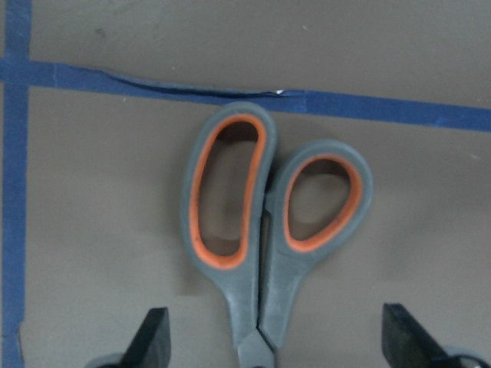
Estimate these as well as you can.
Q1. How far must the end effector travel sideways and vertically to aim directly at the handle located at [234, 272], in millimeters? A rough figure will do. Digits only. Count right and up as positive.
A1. -17, 20

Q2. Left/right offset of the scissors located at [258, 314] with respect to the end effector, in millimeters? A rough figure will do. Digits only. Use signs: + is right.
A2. -7

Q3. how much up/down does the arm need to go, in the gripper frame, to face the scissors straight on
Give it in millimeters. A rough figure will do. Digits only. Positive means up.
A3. -2

